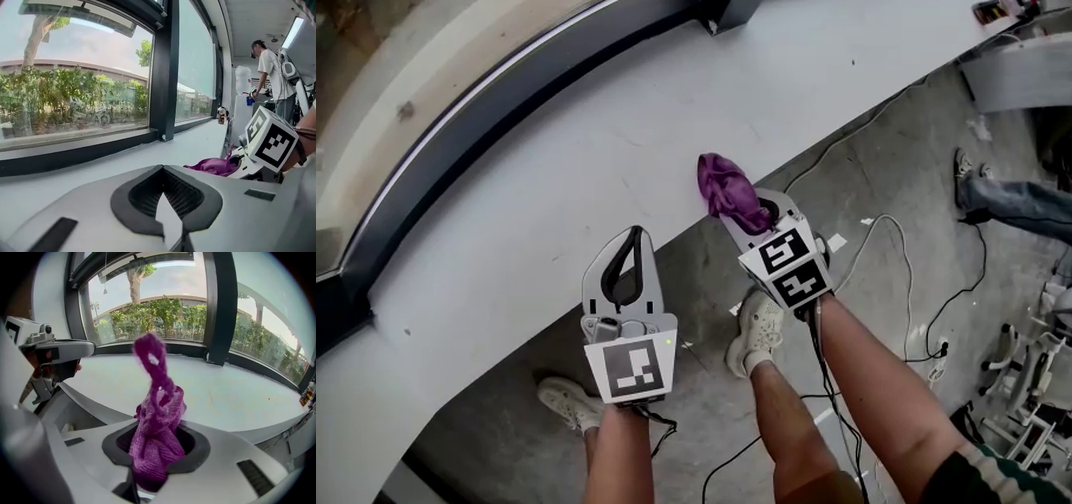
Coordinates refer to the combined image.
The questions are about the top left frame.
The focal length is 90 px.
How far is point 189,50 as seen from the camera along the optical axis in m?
0.70

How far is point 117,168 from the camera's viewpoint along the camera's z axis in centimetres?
23.8

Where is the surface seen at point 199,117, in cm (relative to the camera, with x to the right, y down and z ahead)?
(56.2, -11.6, 116.8)

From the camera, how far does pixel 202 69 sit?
996 millimetres

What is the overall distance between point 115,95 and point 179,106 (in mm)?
521

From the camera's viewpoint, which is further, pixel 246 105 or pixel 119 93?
pixel 246 105

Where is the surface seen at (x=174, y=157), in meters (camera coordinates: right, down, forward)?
(0.060, 0.114, 0.322)

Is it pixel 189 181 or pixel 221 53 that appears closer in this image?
pixel 189 181

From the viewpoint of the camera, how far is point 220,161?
17.2 centimetres

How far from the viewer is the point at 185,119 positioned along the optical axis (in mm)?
843

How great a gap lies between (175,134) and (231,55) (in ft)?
10.73

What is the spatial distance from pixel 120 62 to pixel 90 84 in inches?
6.51

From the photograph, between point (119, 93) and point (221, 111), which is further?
point (221, 111)

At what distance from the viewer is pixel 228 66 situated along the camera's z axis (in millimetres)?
1941

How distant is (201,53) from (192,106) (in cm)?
77.7

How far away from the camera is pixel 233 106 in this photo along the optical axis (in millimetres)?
2106

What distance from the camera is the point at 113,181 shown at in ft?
0.22
